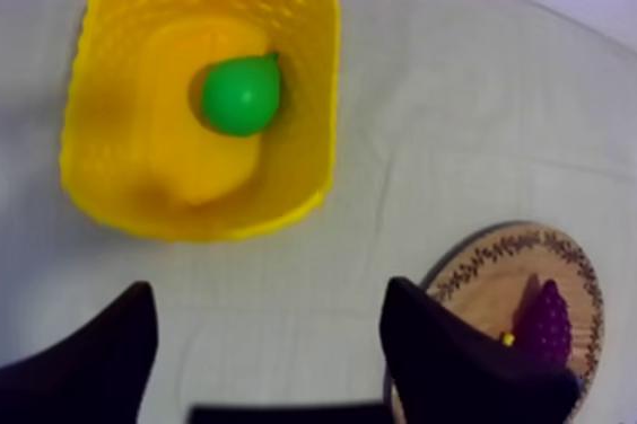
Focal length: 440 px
In the photo, is the yellow plastic lattice basket @ (111, 192) right or left of the small green toy pear? -> left
With the gripper fingers opening to 30 millimetres, is the small green toy pear narrow enough to fit between them? Answer yes or no. -> No
If someone slid the yellow plastic lattice basket @ (111, 192) over to the small green toy pear, would it travel up or down in the frame? -> up
